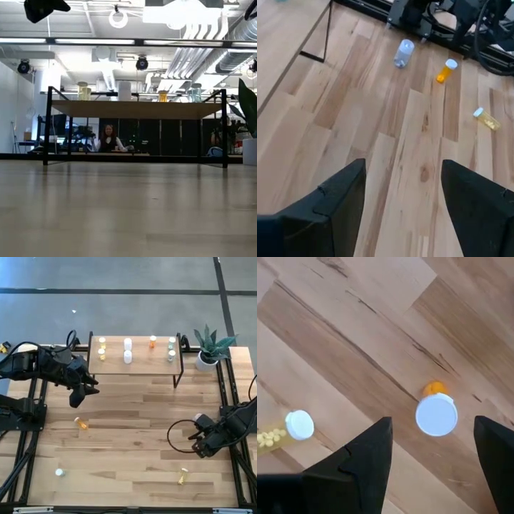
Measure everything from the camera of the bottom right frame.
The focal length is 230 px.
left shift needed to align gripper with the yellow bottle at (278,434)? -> yes
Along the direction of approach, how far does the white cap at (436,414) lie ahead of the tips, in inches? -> Around 1.3 in forward.
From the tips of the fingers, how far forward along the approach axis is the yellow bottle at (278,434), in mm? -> I'd say 99 mm.
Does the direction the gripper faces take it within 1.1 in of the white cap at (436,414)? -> yes
